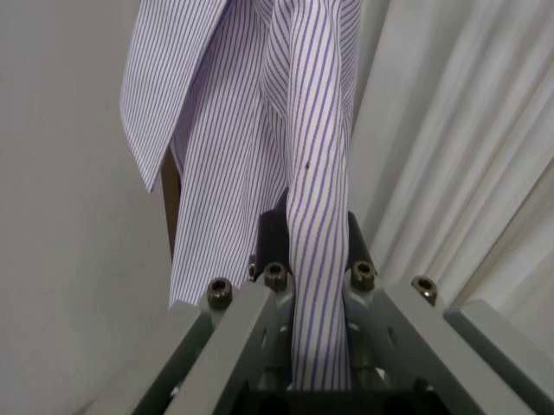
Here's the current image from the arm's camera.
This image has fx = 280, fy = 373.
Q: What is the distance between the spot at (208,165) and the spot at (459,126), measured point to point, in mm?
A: 431
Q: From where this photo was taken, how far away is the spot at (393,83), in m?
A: 0.468
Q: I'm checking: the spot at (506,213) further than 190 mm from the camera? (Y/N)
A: Y
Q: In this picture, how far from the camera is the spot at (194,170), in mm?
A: 170
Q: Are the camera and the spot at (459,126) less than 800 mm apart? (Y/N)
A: Y
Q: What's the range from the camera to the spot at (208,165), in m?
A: 0.170
